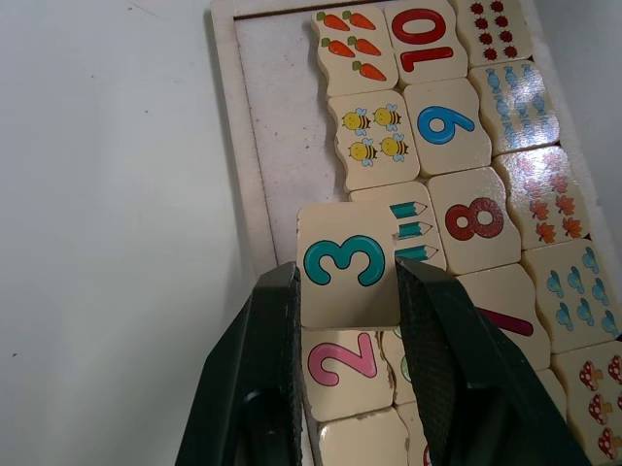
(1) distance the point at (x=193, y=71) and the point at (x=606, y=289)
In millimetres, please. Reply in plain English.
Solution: The distance from the point at (x=193, y=71) to the point at (x=606, y=289) is 168 mm.
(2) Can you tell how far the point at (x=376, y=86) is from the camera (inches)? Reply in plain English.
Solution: The point at (x=376, y=86) sits 6 in from the camera.
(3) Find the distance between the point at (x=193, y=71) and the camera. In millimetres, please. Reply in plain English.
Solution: In this image, the depth of the point at (x=193, y=71) is roughly 140 mm.
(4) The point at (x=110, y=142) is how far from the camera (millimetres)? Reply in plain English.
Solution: The depth of the point at (x=110, y=142) is 134 mm.
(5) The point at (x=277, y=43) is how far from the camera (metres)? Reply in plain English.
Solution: In camera coordinates, the point at (x=277, y=43) has a depth of 0.14 m.
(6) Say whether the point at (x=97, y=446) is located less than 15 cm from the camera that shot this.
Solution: yes
